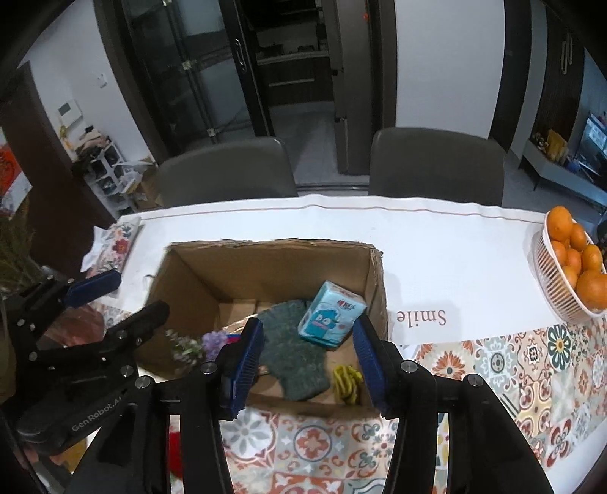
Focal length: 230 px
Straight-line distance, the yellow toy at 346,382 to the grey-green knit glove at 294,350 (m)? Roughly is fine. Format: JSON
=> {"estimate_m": 0.07}
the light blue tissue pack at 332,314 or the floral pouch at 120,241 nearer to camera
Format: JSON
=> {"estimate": "light blue tissue pack"}
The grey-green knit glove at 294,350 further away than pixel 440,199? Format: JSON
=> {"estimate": false}
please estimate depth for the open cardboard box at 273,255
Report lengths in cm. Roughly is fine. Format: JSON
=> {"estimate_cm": 24}
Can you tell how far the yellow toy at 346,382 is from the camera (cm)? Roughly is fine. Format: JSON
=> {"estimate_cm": 25}
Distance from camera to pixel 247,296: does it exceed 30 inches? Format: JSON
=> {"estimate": false}
